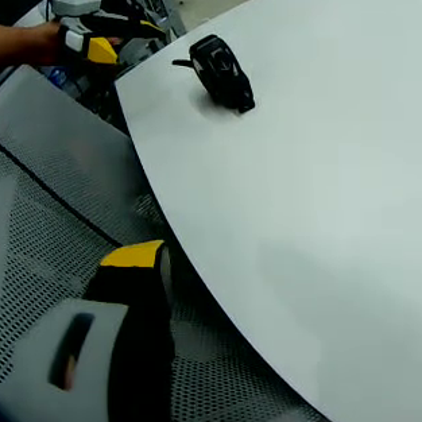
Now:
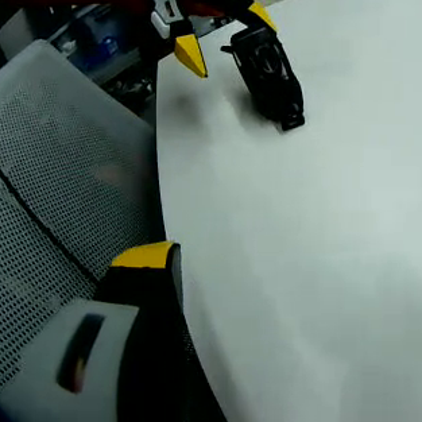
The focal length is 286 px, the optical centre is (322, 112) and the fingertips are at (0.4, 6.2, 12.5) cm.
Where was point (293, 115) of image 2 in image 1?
[246, 102]
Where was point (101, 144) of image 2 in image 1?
[90, 144]
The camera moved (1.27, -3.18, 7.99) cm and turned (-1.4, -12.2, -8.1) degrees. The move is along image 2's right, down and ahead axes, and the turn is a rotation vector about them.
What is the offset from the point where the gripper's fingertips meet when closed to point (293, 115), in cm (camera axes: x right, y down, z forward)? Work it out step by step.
In image 1: (246, 102)
Lens distortion: small
Without the rotation = (246, 102) rotated by (1.4, 12.2, 8.1) degrees = (311, 89)
Shift in y = 89 - 115 = -26 px
Pixels from centre = 89 - 112 = -23 px
Depth = (focal length * move down - pixels from centre * move ahead) / shift = (286 * (-3.18) - (-23) * 7.99) / (-26) = (-909.48 - (-183.77)) / (-26) = -725.71 / (-26) = 27.9 cm
Right of the camera = (x - centre x) * depth / focal length = (293 - 322) * 27.9 / 286 = -2.8 cm
Down from the camera = (y - centre y) * depth / focal length = (115 - 112) * 27.9 / 286 = 0.3 cm
Offset = (right, down, depth) - fingertips = (-2.8, 0.3, 27.9) - (0.4, 6.2, 12.5) = (-3.2, -5.9, 15.4) cm
Between the fingers? no
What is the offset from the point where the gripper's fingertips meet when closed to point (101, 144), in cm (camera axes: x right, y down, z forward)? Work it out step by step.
In image 1: (90, 144)
Lens distortion: too large to triangulate
Depth by eye: about 22.7 cm
Right of the camera: about -22.6 cm
Down from the camera: about 3.4 cm
Offset = (right, down, depth) - fingertips = (-22.6, 3.4, 22.7) - (0.4, 6.2, 12.5) = (-23.0, -2.8, 10.2) cm
Between the fingers? no
